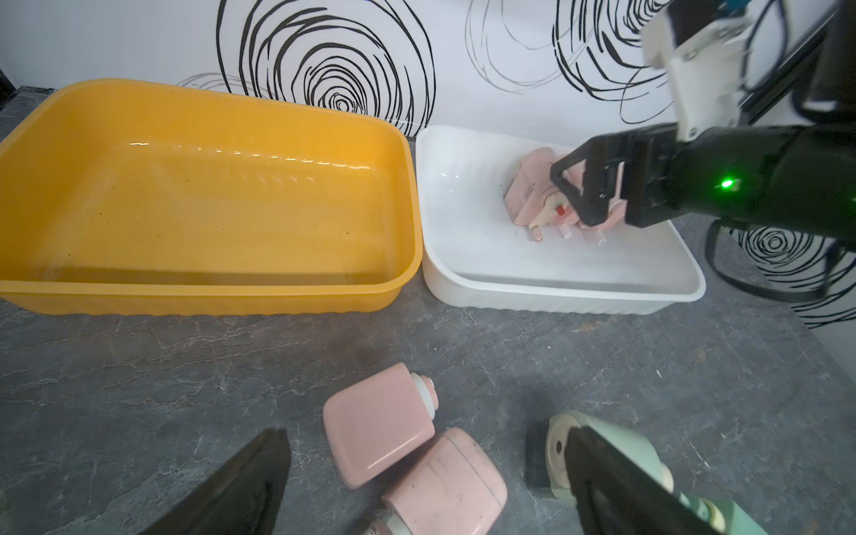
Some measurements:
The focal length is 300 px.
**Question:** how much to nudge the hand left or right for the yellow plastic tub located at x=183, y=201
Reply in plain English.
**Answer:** Relative to the jaws, the side-to-side position of the yellow plastic tub located at x=183, y=201 is 0.273 meters left.

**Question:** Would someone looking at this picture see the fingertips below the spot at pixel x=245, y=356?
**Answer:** Yep.

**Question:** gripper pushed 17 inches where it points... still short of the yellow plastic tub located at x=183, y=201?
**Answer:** nope

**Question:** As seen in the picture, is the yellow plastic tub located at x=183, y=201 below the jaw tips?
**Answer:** Nope.

